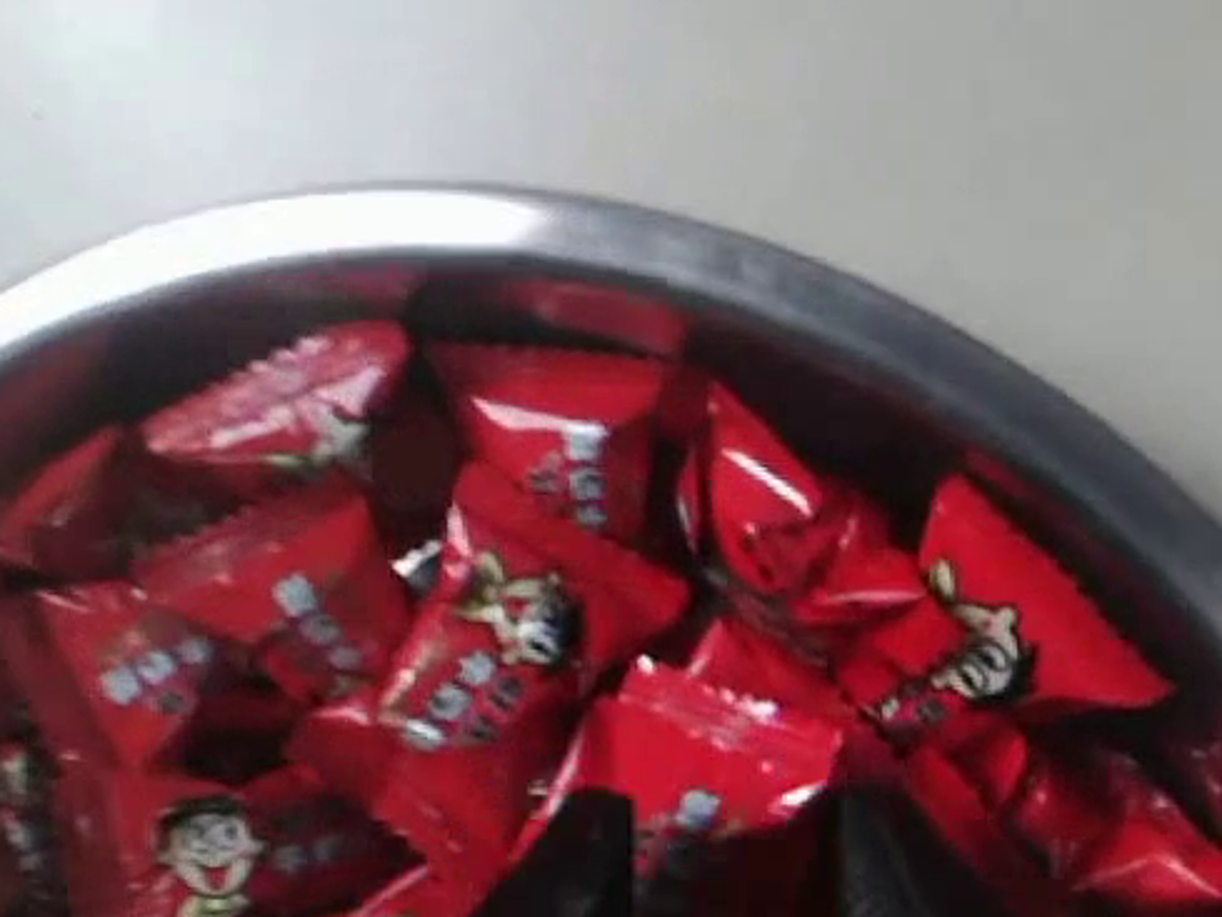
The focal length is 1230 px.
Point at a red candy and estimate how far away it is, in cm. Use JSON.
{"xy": [288, 418], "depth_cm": 13.9}
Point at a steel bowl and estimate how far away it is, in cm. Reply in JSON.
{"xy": [878, 388], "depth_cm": 12.0}
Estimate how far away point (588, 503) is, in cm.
14.4
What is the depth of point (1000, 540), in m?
0.13
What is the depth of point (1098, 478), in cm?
11.4
